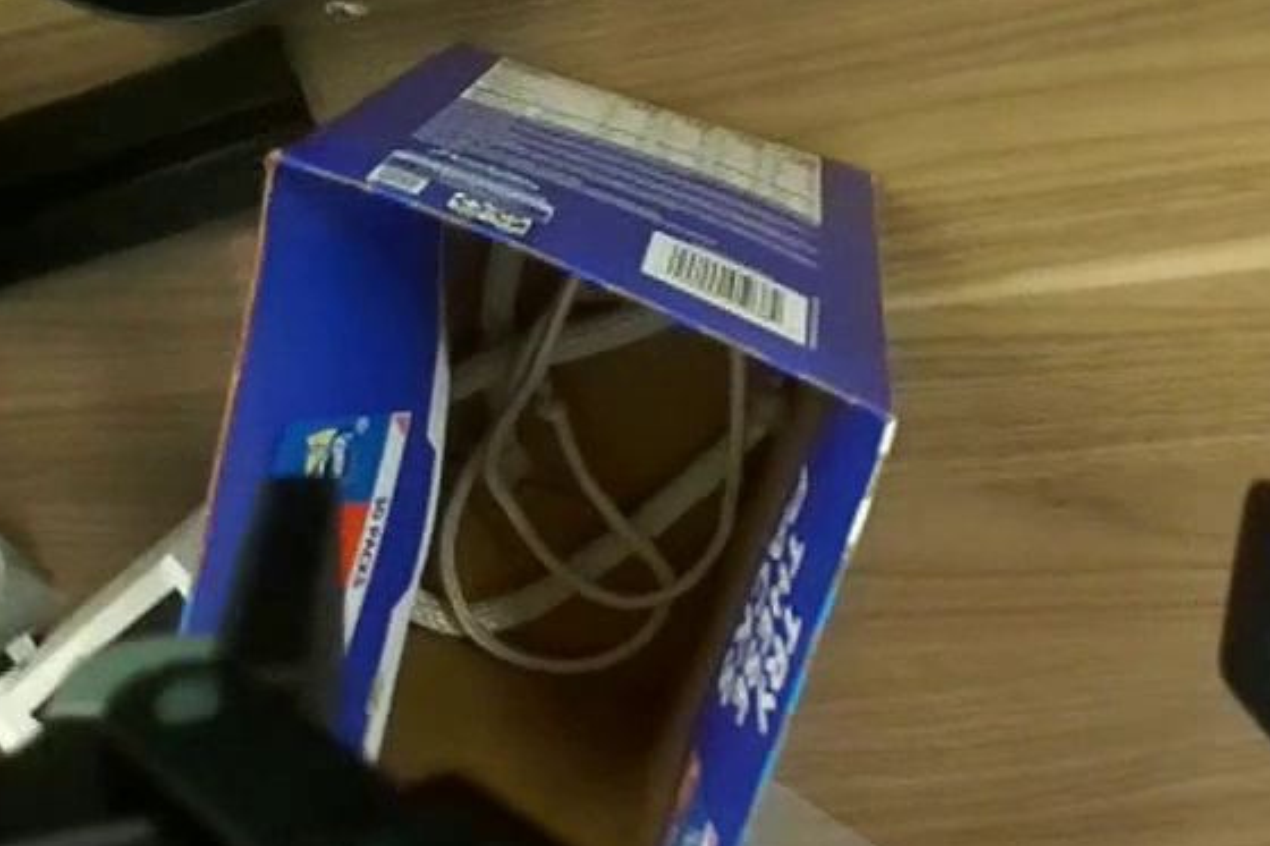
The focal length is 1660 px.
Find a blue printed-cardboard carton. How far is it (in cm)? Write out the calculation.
Pixel: (699, 221)
Endpoints: (241, 362), (842, 569)
Size in the image = sqrt((842 - 241)^2 + (569 - 362)^2) = 636 px
Physical size ≈ 16.5 cm
Depth = focal length * physical size / size in the image = 1660 * 16.5 / 636 = 43.1 cm
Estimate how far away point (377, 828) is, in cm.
9.3
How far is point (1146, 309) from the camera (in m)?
0.61
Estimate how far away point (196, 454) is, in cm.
69.9
